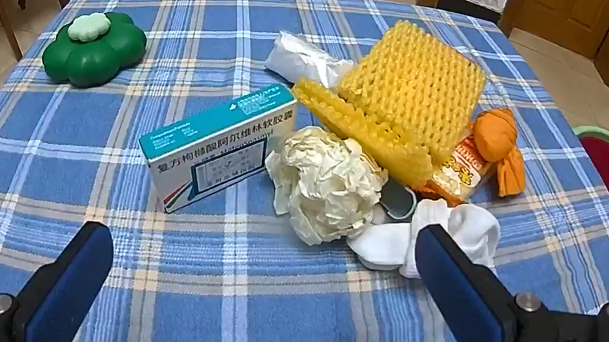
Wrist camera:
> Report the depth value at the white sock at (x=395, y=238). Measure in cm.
About 17.6 centimeters
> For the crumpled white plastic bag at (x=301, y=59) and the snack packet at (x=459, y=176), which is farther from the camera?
The crumpled white plastic bag
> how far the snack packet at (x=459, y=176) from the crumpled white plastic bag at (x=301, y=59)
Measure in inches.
About 5.6 inches
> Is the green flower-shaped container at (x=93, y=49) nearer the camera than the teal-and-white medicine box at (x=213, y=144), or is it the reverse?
The teal-and-white medicine box
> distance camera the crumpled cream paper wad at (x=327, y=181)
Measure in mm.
About 169 millimeters
